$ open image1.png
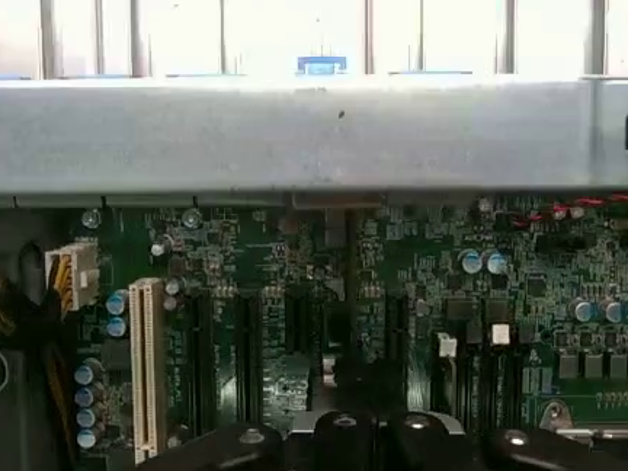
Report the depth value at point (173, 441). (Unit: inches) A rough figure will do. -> 10
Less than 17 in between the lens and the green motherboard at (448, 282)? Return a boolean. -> True
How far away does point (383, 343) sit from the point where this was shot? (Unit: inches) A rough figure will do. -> 9
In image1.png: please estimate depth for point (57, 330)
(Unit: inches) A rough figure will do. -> 8
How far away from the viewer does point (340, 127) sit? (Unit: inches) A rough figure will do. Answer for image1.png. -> 3
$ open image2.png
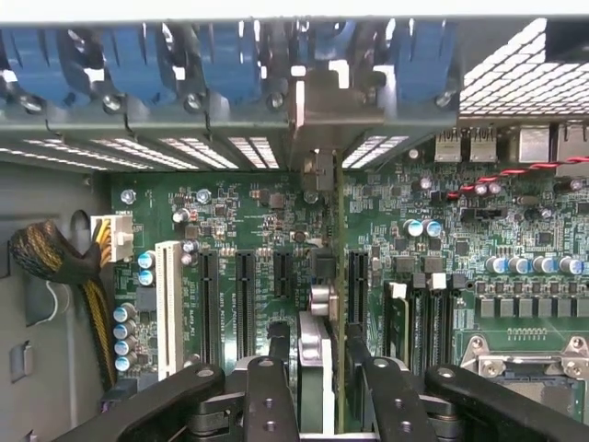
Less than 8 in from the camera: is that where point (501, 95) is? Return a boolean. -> True
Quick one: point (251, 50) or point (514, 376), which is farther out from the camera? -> point (514, 376)
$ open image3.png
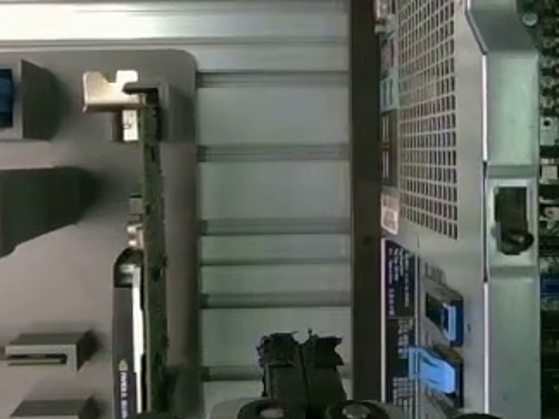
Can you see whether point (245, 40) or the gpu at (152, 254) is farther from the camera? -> point (245, 40)
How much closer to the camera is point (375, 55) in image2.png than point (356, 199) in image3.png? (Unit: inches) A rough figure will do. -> 11
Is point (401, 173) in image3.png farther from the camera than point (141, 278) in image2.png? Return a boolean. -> True
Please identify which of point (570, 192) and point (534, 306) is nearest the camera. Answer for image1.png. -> point (570, 192)
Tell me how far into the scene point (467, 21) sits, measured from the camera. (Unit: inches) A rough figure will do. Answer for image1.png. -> 9
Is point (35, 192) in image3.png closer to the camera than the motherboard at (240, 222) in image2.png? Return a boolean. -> False
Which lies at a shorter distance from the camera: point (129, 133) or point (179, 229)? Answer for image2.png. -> point (129, 133)
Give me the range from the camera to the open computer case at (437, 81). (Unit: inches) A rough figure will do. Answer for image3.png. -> 10
